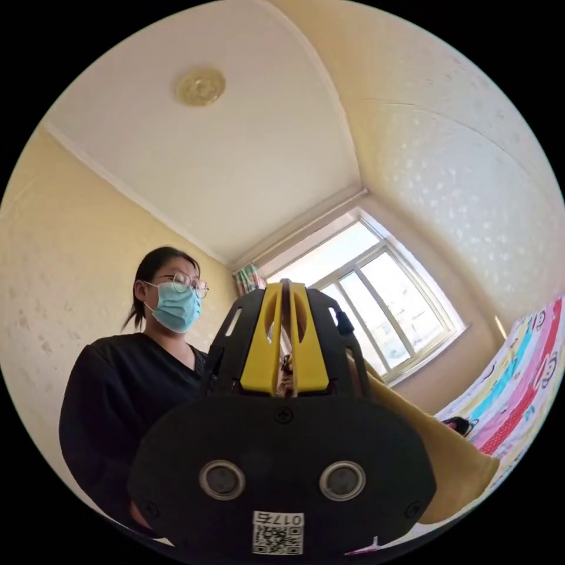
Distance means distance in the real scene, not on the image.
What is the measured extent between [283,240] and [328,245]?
2.220 feet

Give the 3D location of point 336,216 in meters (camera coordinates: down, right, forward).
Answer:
(-1.028, 0.791, 2.145)

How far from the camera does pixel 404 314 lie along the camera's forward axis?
5.207 feet

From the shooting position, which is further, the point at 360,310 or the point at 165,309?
the point at 360,310

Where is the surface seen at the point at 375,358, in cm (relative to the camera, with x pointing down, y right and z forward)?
(77.2, 104.7, 155.3)

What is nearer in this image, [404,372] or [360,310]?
[404,372]

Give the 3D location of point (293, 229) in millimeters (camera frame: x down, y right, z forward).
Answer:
(-842, 166, 2258)

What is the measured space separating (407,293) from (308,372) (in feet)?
7.19

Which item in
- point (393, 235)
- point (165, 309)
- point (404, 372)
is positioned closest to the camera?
point (165, 309)

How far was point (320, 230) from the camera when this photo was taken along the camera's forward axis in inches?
87.69

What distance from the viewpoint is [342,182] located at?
2.00 meters

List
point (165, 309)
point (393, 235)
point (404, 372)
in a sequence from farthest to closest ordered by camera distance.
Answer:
point (393, 235) > point (404, 372) > point (165, 309)

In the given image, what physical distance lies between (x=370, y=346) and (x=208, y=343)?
1694 mm

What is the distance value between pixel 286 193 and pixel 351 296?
5.149ft

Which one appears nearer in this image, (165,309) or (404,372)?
(165,309)

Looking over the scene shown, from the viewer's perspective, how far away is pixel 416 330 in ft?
4.77

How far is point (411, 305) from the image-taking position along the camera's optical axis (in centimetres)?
158.1

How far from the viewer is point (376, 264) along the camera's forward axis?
1.94 m

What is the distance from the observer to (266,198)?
1.93 m

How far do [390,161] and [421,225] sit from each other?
82.6 centimetres

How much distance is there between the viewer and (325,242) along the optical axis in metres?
2.36

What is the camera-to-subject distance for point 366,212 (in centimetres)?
199.2

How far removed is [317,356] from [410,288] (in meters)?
2.23
